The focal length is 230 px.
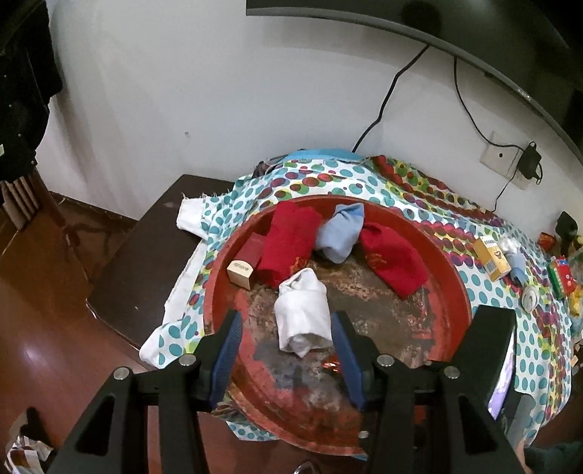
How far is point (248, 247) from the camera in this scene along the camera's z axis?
26.8cm

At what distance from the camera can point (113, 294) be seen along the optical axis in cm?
37.7

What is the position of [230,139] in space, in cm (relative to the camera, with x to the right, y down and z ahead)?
(-15.5, -25.2, 54.4)

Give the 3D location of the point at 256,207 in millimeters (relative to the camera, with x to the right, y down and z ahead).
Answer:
(-56, -48, 365)

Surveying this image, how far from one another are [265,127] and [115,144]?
644 mm

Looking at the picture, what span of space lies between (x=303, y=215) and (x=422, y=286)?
19.6cm

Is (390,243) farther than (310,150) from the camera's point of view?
No

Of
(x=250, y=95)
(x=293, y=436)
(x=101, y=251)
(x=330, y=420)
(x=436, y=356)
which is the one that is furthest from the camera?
(x=101, y=251)

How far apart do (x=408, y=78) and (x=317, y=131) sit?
23.2 centimetres

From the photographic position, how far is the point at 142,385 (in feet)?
0.193

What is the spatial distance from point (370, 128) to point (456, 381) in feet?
1.552

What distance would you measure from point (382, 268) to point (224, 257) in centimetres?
19.6

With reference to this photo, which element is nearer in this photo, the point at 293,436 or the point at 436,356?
the point at 293,436

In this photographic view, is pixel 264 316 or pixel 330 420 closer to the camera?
pixel 330 420

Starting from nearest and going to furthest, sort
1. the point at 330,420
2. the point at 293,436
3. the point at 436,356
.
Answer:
the point at 293,436 → the point at 330,420 → the point at 436,356

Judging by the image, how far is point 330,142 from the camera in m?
0.479

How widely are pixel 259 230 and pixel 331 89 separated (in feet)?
1.075

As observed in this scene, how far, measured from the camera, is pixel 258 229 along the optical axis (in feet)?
0.954

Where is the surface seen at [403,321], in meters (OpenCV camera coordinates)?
(0.140, 0.102, 0.250)

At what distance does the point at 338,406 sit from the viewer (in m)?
0.182

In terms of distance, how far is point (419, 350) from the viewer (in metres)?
0.224

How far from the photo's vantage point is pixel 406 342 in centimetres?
23.1

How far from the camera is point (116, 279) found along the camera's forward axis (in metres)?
0.400
